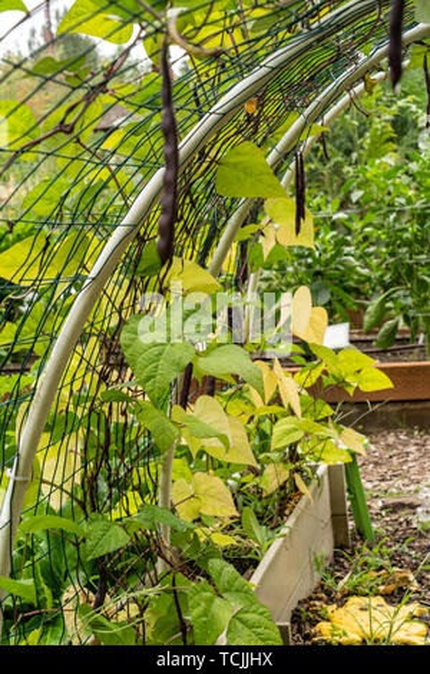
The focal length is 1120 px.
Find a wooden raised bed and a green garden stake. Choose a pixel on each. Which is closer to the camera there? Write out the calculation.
Wooden raised bed: pixel (304, 545), depth ≈ 313.2 cm
Green garden stake: pixel (359, 501), depth ≈ 350.2 cm
Depths: 313.2 < 350.2
Closer: wooden raised bed
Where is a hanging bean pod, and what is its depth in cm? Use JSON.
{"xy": [300, 192], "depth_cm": 226.3}
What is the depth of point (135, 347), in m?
2.00
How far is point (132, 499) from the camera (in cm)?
232.9
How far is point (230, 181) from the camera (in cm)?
210.3
